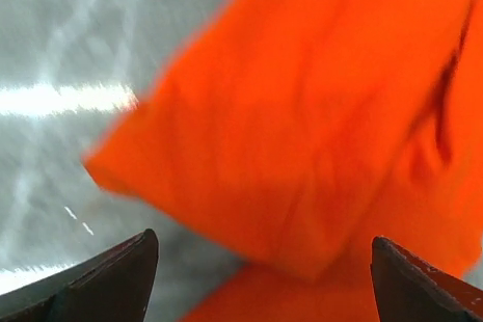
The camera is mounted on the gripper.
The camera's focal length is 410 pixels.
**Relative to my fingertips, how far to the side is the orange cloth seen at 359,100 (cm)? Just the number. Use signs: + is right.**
+4

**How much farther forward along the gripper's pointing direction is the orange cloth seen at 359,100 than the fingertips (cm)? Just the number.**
8

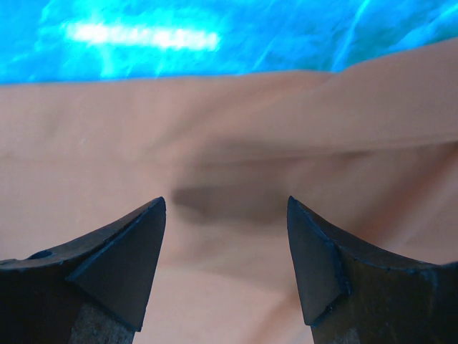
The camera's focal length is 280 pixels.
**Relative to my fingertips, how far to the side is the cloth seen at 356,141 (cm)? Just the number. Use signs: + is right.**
+6

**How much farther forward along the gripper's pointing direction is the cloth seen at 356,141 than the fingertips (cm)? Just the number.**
2

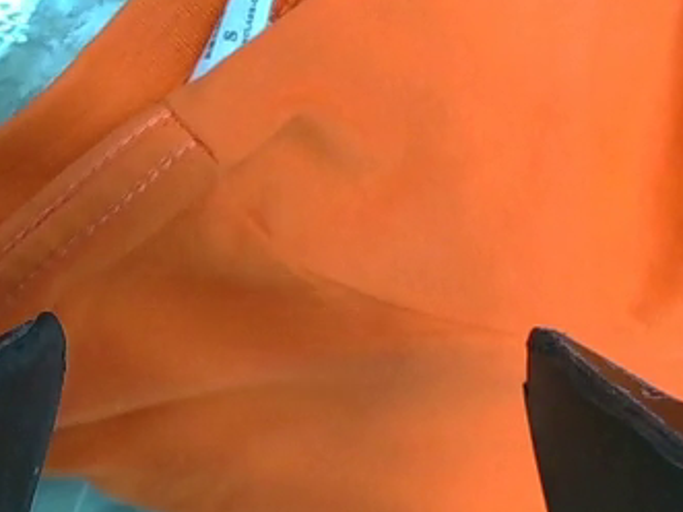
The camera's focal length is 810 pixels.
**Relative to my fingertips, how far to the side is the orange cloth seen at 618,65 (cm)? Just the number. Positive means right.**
+9

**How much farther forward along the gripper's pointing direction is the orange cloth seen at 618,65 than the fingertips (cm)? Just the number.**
11

